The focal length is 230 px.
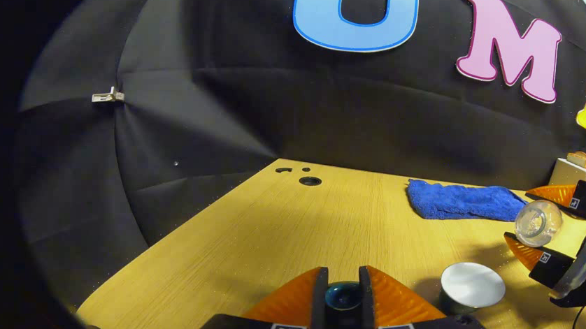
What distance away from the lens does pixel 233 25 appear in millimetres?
484

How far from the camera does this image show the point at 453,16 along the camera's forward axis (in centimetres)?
30.5

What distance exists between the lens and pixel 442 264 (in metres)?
0.240

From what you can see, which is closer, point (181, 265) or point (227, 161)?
point (181, 265)

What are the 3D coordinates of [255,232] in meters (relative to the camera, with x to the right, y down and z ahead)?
(-0.063, 0.119, 0.340)

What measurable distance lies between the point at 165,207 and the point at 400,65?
77.8 centimetres

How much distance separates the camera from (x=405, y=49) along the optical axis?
0.402 metres

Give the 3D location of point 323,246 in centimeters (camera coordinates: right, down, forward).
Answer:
(4.0, 13.5, 31.0)

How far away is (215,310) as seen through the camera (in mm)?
182

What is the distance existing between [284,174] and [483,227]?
0.505 metres

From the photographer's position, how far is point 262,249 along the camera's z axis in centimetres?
29.8

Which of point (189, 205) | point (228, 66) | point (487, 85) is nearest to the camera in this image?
point (487, 85)

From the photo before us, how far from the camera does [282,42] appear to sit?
18.92 inches

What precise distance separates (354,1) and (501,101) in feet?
1.494

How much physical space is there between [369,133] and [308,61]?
0.842ft

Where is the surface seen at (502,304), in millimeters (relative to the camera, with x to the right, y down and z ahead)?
(235, 200, 125)

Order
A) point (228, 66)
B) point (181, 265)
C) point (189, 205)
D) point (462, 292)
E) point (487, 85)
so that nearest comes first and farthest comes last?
point (462, 292)
point (181, 265)
point (487, 85)
point (228, 66)
point (189, 205)

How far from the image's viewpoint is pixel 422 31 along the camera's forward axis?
362mm

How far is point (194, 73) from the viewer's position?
1.873ft

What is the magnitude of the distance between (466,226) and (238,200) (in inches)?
18.13

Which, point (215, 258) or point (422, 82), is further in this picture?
point (422, 82)

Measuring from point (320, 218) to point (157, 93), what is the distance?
583 millimetres
